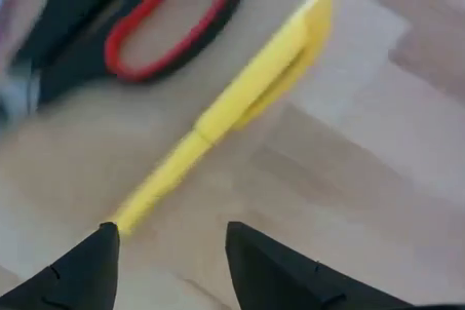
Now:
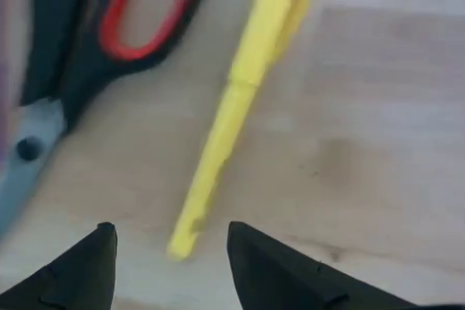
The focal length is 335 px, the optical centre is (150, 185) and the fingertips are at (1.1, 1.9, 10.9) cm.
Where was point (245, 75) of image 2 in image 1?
[207, 131]
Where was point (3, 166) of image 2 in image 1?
out of view
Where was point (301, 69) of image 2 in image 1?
[252, 145]
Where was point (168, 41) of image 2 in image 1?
[158, 74]
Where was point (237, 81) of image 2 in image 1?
[199, 133]
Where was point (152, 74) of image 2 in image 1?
[132, 94]
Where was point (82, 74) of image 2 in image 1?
[73, 65]
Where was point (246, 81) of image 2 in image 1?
[206, 136]
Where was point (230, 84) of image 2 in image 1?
[192, 133]
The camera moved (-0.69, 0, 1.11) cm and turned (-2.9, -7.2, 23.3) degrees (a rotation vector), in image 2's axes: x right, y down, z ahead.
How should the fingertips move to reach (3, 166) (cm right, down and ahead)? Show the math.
Same point in image 1: out of view, so can't triangulate
Estimated depth ≈ 14.1 cm
Right of the camera = (x - centre x) * depth / focal length = (3 - 150) * 14.1 / 335 = -6.2 cm
Down from the camera = (y - centre y) * depth / focal length = (166 - 185) * 14.1 / 335 = -0.8 cm
Offset = (right, down, depth) - fingertips = (-6.2, -0.8, 14.1) - (1.1, 1.9, 10.9) = (-7.3, -2.7, 3.2) cm
Between the fingers? no
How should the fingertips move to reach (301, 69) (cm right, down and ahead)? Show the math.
Same point in image 1: (252, 145)
Lens distortion: small
With the camera's turn undone = (252, 145) rotated by (2.9, 7.2, -23.3) degrees = (271, 78)
Shift in x = 271 - 301 = -30 px
Pixels from centre = 271 - 150 = 121 px
Depth = (focal length * move right - pixels from centre * move ahead) / shift = (335 * (-0.69) - 121 * 1.11) / (-30) = (-231.15 - 134.31) / (-30) = -365.46 / (-30) = 12.2 cm
Right of the camera = (x - centre x) * depth / focal length = (301 - 150) * 12.2 / 335 = 5.5 cm
Down from the camera = (y - centre y) * depth / focal length = (69 - 185) * 12.2 / 335 = -4.2 cm
Offset = (right, down, depth) - fingertips = (5.5, -4.2, 12.2) - (1.1, 1.9, 10.9) = (4.4, -6.1, 1.3) cm
Between the fingers? no
